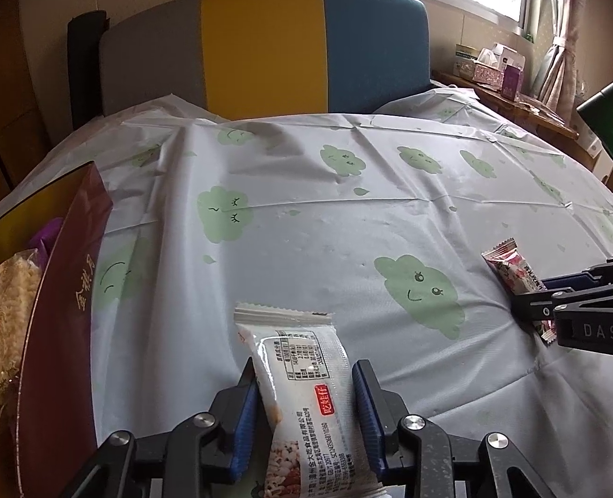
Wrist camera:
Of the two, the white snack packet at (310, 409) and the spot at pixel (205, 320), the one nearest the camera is the white snack packet at (310, 409).
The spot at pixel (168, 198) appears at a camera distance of 0.213 m.
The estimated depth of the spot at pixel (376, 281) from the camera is 0.166 m.
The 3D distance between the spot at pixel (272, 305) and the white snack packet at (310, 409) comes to 0.069 m.
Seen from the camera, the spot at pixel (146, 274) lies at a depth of 0.168 m.
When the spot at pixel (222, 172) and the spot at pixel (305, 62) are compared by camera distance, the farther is the spot at pixel (305, 62).
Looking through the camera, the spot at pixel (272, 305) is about 0.150 m away.
